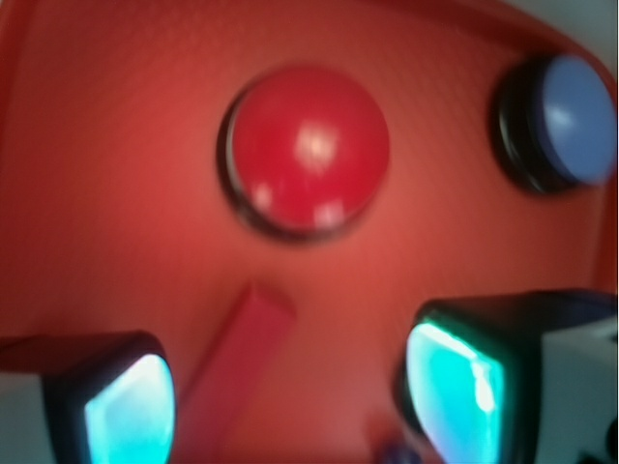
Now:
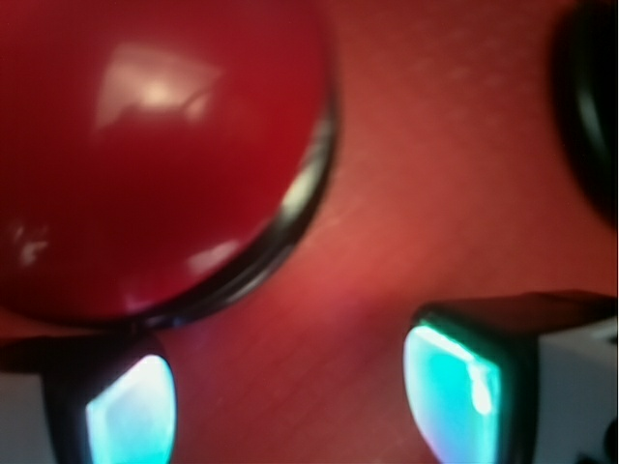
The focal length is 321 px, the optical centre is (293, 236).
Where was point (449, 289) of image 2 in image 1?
[428, 208]
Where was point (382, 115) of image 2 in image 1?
[406, 125]
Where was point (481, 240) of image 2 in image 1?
[446, 187]
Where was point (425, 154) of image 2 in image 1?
[423, 145]
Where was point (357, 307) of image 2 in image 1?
[386, 211]
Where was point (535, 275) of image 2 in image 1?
[473, 209]
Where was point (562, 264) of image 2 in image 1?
[488, 205]
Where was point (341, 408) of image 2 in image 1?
[375, 256]
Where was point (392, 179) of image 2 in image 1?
[407, 155]
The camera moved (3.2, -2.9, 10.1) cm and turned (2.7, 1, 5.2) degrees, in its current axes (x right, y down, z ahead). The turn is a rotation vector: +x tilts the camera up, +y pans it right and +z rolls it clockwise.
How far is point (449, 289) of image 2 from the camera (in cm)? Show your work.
Same point in image 1: (428, 208)
Lens distortion: small
Without the rotation = (428, 208) rotated by (-2.7, -1, -5.2) degrees = (419, 212)
Shift in y = 212 - 289 = -77 px
Pixels from centre = 212 - 236 = -24 px
Depth = (focal length * move down - pixels from centre * move ahead) / shift = (321 * (-2.9) - (-24) * 10.1) / (-77) = (-930.9 - (-242.4)) / (-77) = -688.5 / (-77) = 8.9 cm
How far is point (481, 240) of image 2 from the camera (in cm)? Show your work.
Same point in image 1: (446, 187)
Lens distortion: small
Without the rotation = (446, 187) rotated by (-2.7, -1, -5.2) degrees = (434, 190)
Shift in y = 190 - 240 = -50 px
Pixels from centre = 190 - 236 = -46 px
Depth = (focal length * move down - pixels from centre * move ahead) / shift = (321 * (-2.9) - (-46) * 10.1) / (-50) = (-930.9 - (-464.6)) / (-50) = -466.3 / (-50) = 9.3 cm
